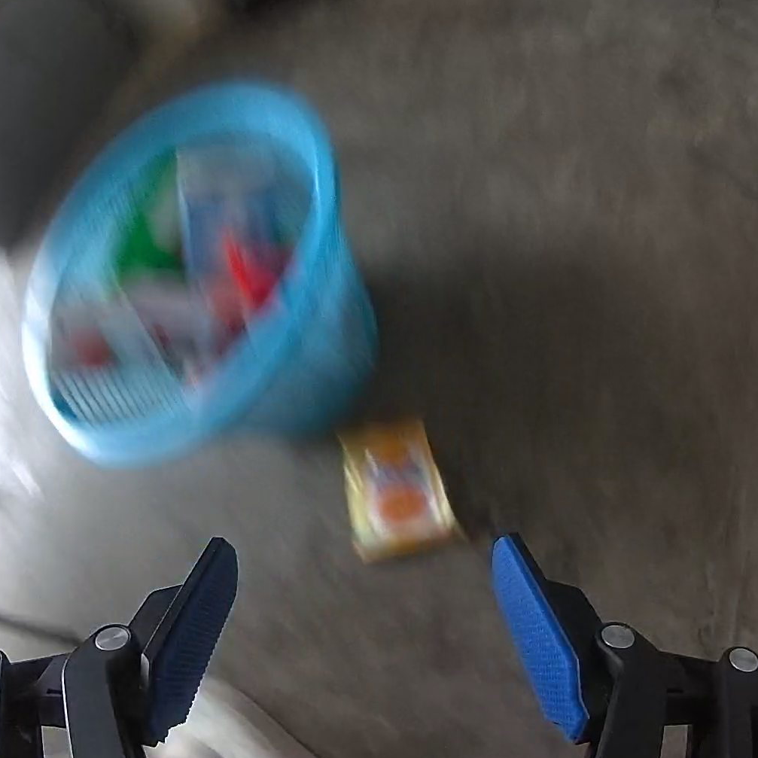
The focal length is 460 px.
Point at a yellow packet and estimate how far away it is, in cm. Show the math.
Pixel: (397, 494)
Edge pixels: (346, 503), (440, 475)
Size in the image = sqrt((440 - 346)^2 + (503 - 475)^2) = 98 px
True size ≈ 7.6 cm
Distance from the camera = focal length * true size / size in the image = 460 * 7.6 / 98 = 35.7 cm
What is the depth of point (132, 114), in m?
0.593
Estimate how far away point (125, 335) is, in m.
0.235
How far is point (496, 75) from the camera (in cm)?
39.1
